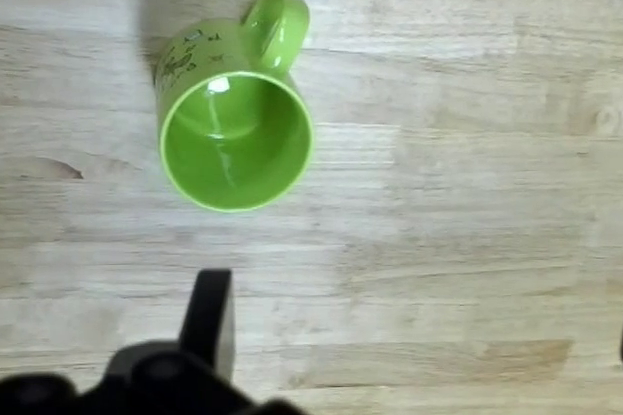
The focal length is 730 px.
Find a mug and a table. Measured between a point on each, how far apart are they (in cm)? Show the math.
Mug: at (233, 116), depth ≈ 48.0 cm
Table: at (501, 98), depth ≈ 52.6 cm
Difference across the image ≈ 18.9 cm
Depth difference = 52.6 - 48.0 = 4.6 cm
Straight-line distance = √(difference across the image² + depth difference²) = √(18.9² + 4.6²) = 19.5 cm
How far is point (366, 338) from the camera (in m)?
0.627
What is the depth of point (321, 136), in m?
0.516
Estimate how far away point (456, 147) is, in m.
0.542
